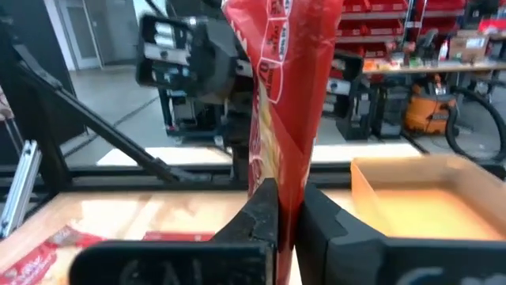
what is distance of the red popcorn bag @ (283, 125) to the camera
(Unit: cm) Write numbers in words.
nine centimetres
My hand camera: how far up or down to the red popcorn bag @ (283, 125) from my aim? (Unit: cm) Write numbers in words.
three centimetres up
